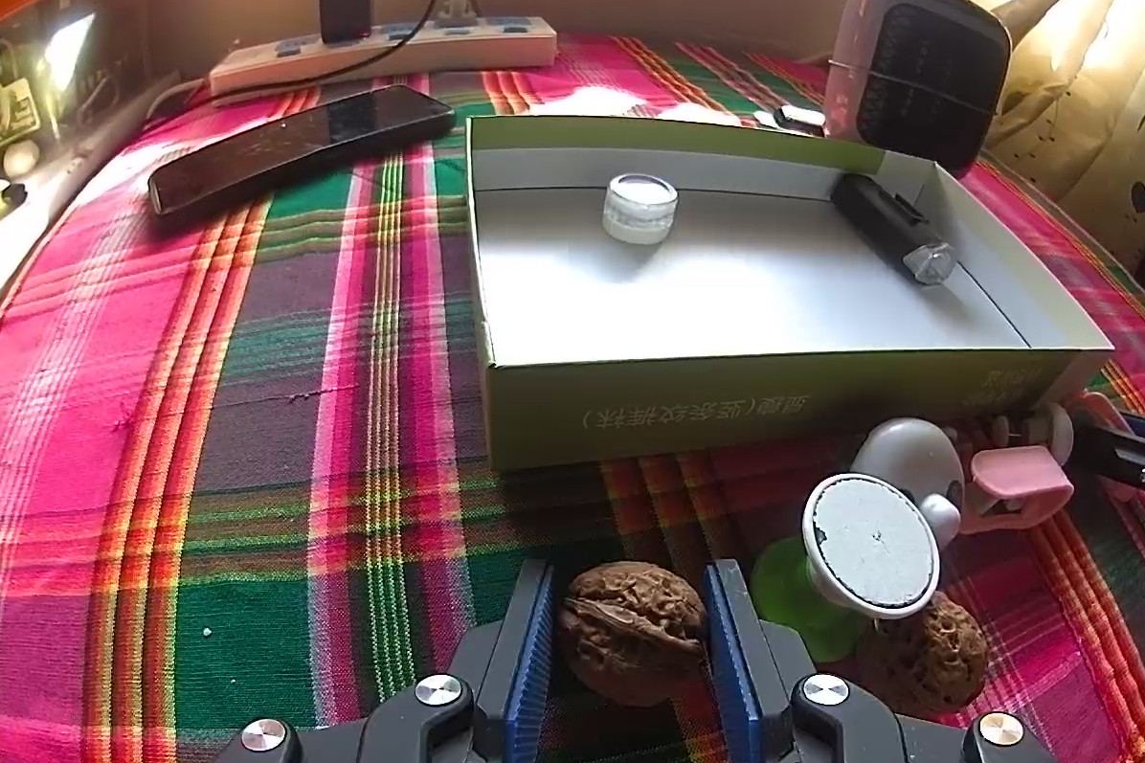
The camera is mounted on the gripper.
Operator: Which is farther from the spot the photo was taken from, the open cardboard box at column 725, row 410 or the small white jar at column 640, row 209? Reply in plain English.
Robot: The small white jar is deeper.
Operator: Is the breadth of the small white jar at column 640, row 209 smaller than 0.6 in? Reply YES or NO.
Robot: NO
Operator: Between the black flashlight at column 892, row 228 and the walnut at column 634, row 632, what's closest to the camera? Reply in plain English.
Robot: That's the walnut.
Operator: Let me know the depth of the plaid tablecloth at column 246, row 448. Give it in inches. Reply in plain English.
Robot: 5.4 in.
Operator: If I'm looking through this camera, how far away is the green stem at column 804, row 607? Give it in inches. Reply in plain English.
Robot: 4.8 in from the camera.
